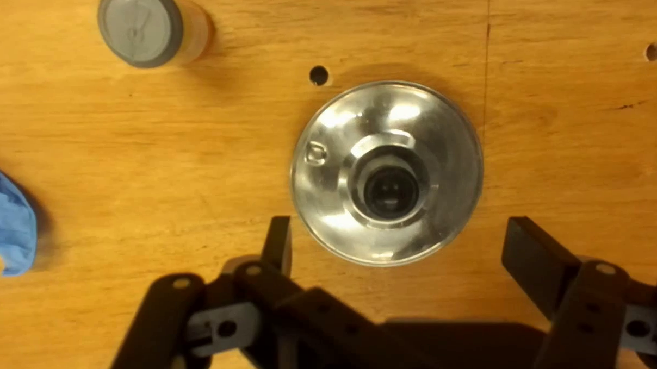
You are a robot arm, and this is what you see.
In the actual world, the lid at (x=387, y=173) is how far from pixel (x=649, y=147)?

13.7 centimeters

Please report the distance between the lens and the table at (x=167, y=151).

19.9 centimeters

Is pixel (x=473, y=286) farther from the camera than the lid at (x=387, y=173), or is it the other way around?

pixel (x=473, y=286)

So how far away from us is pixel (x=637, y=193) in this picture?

20.8 centimeters

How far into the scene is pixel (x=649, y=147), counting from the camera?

20.1 centimeters

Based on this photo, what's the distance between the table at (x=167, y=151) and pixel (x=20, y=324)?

14.0 centimeters

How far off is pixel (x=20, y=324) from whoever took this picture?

22.8 centimeters

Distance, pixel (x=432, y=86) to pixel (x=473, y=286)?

11.4 centimeters

